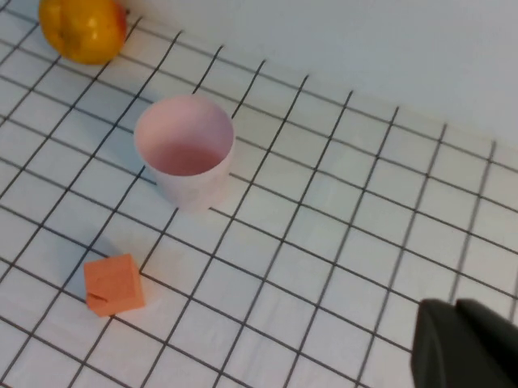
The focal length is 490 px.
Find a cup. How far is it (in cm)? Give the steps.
Pixel: (184, 132)
Edge pixels: (162, 100), (221, 196)
Span in pixels = √((221 − 162)² + (196 − 100)²) = 113 px
True span ≈ 9.2 cm
Distance from the camera = focal length × true span / span in pixels = 490 × 9.2 / 113 = 39.9 cm
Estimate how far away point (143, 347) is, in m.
0.382
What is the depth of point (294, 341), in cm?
38.4
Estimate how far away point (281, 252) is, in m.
0.415
